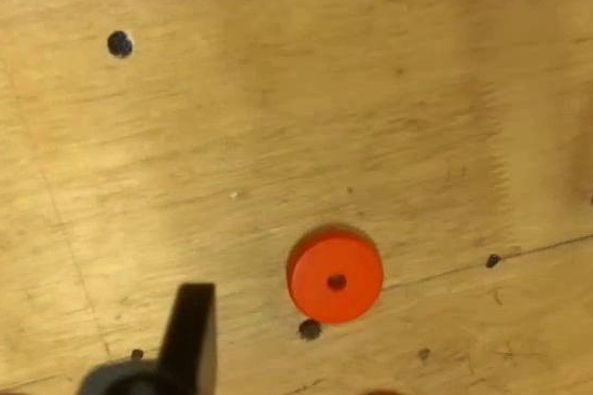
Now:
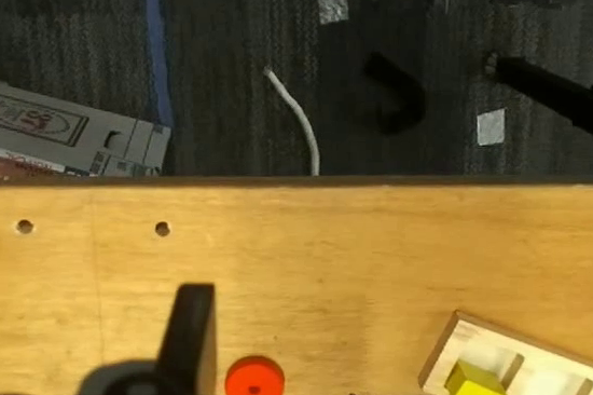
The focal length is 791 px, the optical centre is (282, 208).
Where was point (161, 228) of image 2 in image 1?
[117, 43]
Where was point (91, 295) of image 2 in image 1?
[37, 191]
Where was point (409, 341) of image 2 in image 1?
[565, 141]
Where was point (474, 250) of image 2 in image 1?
out of view
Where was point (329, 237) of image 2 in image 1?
out of view
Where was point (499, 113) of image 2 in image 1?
out of view
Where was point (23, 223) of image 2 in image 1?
out of view
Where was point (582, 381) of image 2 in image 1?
out of view
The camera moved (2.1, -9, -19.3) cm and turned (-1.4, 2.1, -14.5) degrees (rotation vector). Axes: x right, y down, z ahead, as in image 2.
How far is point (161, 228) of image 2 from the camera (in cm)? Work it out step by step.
Match in image 1: (117, 43)
Lens distortion: small
Corrected for the turn = (117, 43) rotated by (1.4, -2.1, 14.5) degrees = (136, -19)
Parallax in y = -19 - 228 = -247 px
Pixels from centre = -19 - 208 = -227 px
Depth = (focal length × move down - pixels from centre × move ahead) / parallax = (791 × (-9) - (-227) × (-19.3)) / (-247) = (-7119 - 4381.1) / (-247) = -11500.1 / (-247) = 46.6 cm
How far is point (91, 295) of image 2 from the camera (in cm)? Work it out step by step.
Match in image 1: (37, 191)
Lens distortion: small
Corrected for the turn = (37, 191) rotated by (1.4, -2.1, 14.5) degrees = (19, 106)
Parallax in y = 106 - 295 = -189 px
Pixels from centre = 106 - 208 = -102 px
Depth = (focal length × move down - pixels from centre × move ahead) / parallax = (791 × (-9) - (-102) × (-19.3)) / (-189) = (-7119 - 1968.6) / (-189) = -9087.6 / (-189) = 48.1 cm
